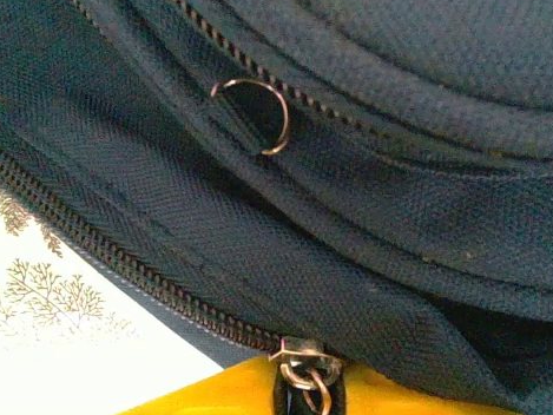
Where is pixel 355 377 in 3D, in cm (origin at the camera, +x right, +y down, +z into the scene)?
(1.4, 2.9, 7.9)

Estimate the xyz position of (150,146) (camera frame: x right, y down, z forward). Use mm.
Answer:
(-25, -12, 91)

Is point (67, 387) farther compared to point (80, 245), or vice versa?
point (67, 387)

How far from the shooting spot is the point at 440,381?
0.07m

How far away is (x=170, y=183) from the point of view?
9.0 centimetres

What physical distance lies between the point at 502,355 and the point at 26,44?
10.8 cm

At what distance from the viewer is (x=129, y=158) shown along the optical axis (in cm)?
9.2

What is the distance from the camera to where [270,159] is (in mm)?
80

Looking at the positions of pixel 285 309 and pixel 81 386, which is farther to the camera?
pixel 81 386

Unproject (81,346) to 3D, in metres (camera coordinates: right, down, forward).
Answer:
(-0.061, 0.043, 0.146)

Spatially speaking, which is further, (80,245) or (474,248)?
(80,245)

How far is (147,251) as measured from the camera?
0.09 m

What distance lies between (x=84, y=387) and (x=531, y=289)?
13.3 cm

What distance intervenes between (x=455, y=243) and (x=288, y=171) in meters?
0.03

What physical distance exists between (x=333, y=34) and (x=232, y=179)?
0.04 metres

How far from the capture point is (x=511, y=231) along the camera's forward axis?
6.7 cm

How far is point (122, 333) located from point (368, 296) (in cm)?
9.7

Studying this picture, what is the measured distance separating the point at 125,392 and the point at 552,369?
0.401ft

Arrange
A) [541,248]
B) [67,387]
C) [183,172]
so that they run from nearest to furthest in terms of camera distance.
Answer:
1. [541,248]
2. [183,172]
3. [67,387]

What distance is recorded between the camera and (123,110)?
0.09 m

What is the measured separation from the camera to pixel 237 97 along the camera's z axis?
0.08m

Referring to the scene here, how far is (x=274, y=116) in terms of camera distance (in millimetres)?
76

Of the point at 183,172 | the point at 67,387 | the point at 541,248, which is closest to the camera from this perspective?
the point at 541,248
